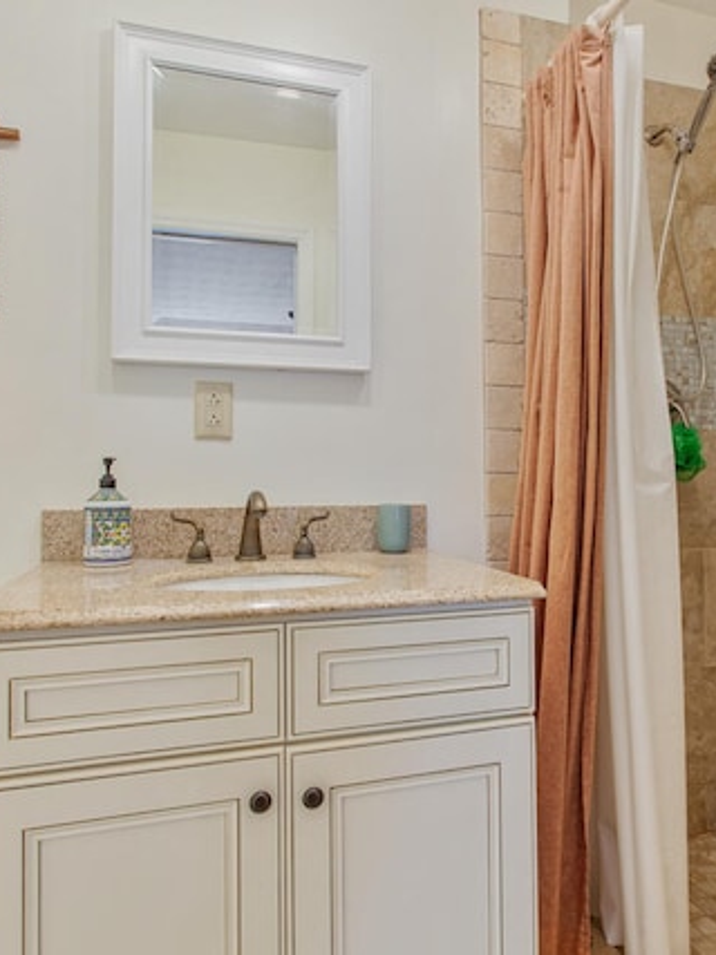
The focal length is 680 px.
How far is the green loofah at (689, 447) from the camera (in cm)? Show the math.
Endpoints: (679, 419), (686, 482)
Actual size: about 16.1 cm
Apparent size = sqrt((686 - 679)^2 + (482 - 419)^2) = 63 px
Distance from the camera = focal length * actual size / apparent size = 680 * 16.1 / 63 = 173.8 cm
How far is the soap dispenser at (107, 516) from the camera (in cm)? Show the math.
Endpoints: (107, 456), (107, 564)
Actual size: about 20.6 cm
Apparent size = 564 - 456 = 108 px
Distance from the camera = focal length * actual size / apparent size = 680 * 20.6 / 108 = 129.7 cm
